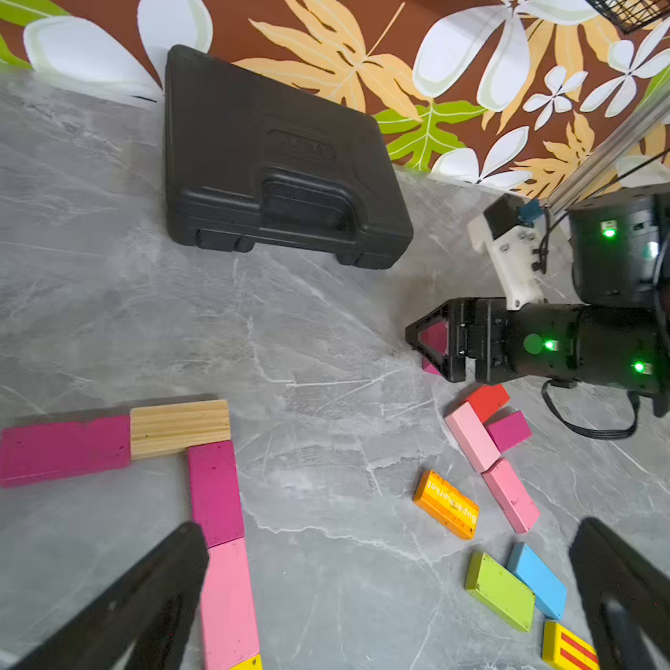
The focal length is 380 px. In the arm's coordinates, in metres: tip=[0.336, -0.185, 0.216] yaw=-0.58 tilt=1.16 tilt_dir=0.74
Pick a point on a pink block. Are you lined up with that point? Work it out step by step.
Pink block: pixel (227, 604)
Going straight down, the gripper lands at: (235, 588)
Error right in the picture ≈ -0.002 m
Error up in the picture ≈ -0.007 m
Picture right, in the arm's axes = (cos(yaw), sin(yaw)) = (cos(-0.58), sin(-0.58)) = (0.836, -0.548)
Picture up, in the arm's axes = (-sin(yaw), cos(yaw)) = (0.548, 0.836)
Move = error right × picture right + error up × picture up = -0.002 × (0.836, -0.548) + (-0.007) × (0.548, 0.836) = (-0.006, -0.005) m
Goal = tip + move = (0.336, -0.185) + (-0.006, -0.005) = (0.330, -0.190) m
Distance to move = √((-0.006)² + (-0.005)²) = 0.008 m
Lined up (within 0.02 m)? 0.008 < 0.02, so yes
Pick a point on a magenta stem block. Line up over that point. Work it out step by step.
Magenta stem block: pixel (213, 493)
Going straight down, the gripper lands at: (235, 588)
Error right in the picture ≈ -0.025 m
Error up in the picture ≈ 0.048 m
Picture right, in the arm's axes = (cos(yaw), sin(yaw)) = (cos(-0.58), sin(-0.58)) = (0.836, -0.548)
Picture up, in the arm's axes = (-sin(yaw), cos(yaw)) = (0.548, 0.836)
Move = error right × picture right + error up × picture up = -0.025 × (0.836, -0.548) + 0.048 × (0.548, 0.836) = (0.005, 0.054) m
Goal = tip + move = (0.336, -0.185) + (0.005, 0.054) = (0.341, -0.131) m
Distance to move = √(0.005² + 0.054²) = 0.054 m
Lined up before moving (within 0.02 m)? 0.054 ≥ 0.02, so no
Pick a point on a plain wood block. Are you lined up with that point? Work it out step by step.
Plain wood block: pixel (179, 429)
Going straight down, the gripper lands at: (235, 588)
Error right in the picture ≈ -0.056 m
Error up in the picture ≈ 0.083 m
Picture right, in the arm's axes = (cos(yaw), sin(yaw)) = (cos(-0.58), sin(-0.58)) = (0.836, -0.548)
Picture up, in the arm's axes = (-sin(yaw), cos(yaw)) = (0.548, 0.836)
Move = error right × picture right + error up × picture up = -0.056 × (0.836, -0.548) + 0.083 × (0.548, 0.836) = (-0.001, 0.100) m
Goal = tip + move = (0.336, -0.185) + (-0.001, 0.100) = (0.335, -0.085) m
Distance to move = √((-0.001)² + 0.100²) = 0.100 m
Lined up (within 0.02 m)? 0.100 ≥ 0.02, so no
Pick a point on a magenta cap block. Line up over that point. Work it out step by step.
Magenta cap block: pixel (61, 450)
Going straight down, the gripper lands at: (235, 588)
Error right in the picture ≈ -0.112 m
Error up in the picture ≈ 0.061 m
Picture right, in the arm's axes = (cos(yaw), sin(yaw)) = (cos(-0.58), sin(-0.58)) = (0.836, -0.548)
Picture up, in the arm's axes = (-sin(yaw), cos(yaw)) = (0.548, 0.836)
Move = error right × picture right + error up × picture up = -0.112 × (0.836, -0.548) + 0.061 × (0.548, 0.836) = (-0.060, 0.112) m
Goal = tip + move = (0.336, -0.185) + (-0.060, 0.112) = (0.276, -0.073) m
Distance to move = √((-0.060)² + 0.112²) = 0.127 m
Lined up before moving (within 0.02 m)? 0.127 ≥ 0.02, so no
